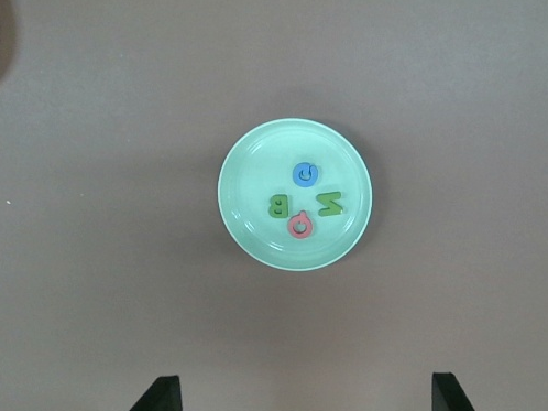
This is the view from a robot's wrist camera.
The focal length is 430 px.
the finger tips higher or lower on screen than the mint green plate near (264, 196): Lower
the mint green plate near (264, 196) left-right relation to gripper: Left
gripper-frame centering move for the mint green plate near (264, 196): 7.9 centimetres to the left, 5.2 centimetres up
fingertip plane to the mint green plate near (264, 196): 41.5 centimetres
